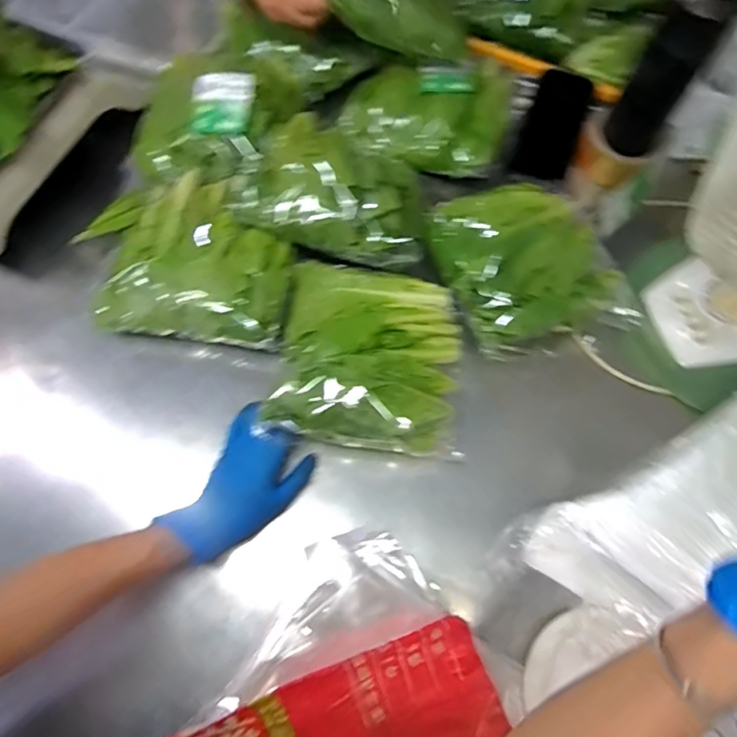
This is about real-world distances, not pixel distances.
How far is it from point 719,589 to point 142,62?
81.9cm

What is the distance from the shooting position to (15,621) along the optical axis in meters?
0.376

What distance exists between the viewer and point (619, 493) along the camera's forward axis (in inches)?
19.24

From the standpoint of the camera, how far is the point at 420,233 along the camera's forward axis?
571 millimetres

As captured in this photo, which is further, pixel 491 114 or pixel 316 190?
pixel 491 114

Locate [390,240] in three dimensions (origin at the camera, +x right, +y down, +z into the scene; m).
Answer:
(0.023, -0.132, 0.548)

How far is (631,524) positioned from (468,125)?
18.13 inches

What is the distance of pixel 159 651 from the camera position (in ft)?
1.631

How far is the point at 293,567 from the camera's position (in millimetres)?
508

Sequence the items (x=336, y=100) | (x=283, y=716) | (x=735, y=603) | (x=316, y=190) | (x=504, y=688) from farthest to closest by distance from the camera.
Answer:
(x=336, y=100) > (x=316, y=190) > (x=504, y=688) > (x=283, y=716) > (x=735, y=603)

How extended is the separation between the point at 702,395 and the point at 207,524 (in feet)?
1.711

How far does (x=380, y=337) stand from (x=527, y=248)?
0.593 feet

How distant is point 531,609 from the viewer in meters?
0.513

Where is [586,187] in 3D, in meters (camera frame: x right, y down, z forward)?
(0.272, -0.226, 0.666)

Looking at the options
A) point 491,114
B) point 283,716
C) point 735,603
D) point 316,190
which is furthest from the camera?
point 491,114

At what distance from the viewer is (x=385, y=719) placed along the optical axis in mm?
443

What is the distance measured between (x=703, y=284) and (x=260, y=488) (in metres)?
0.511

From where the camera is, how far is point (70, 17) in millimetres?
788

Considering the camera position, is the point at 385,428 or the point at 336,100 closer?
the point at 385,428

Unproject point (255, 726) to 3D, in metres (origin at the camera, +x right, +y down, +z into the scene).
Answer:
(-0.089, 0.282, 0.421)

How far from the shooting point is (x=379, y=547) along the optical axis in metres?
0.520

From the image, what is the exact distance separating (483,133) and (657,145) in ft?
0.731

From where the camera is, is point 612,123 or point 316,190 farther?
point 612,123
